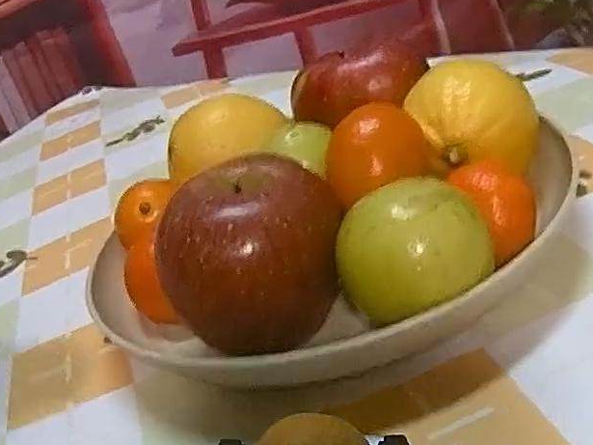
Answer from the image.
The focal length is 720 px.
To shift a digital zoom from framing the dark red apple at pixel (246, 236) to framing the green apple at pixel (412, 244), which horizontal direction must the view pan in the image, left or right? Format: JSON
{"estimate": "right"}

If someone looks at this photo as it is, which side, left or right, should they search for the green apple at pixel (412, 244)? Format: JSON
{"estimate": "right"}

